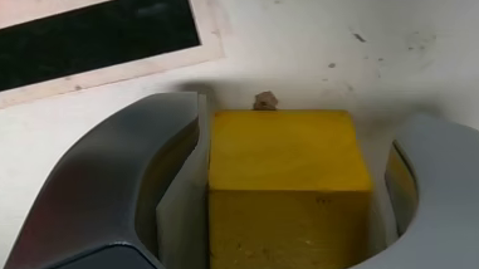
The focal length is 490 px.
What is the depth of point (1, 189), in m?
0.170
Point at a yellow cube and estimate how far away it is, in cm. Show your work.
Location: (289, 211)
Edges: (209, 200), (371, 200)
Apparent size = 371 - 209 = 162 px
Real size ≈ 3.6 cm
Distance from the camera = focal length * real size / apparent size = 490 * 3.6 / 162 = 10.9 cm
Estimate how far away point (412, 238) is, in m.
0.069
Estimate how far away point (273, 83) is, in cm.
13.9
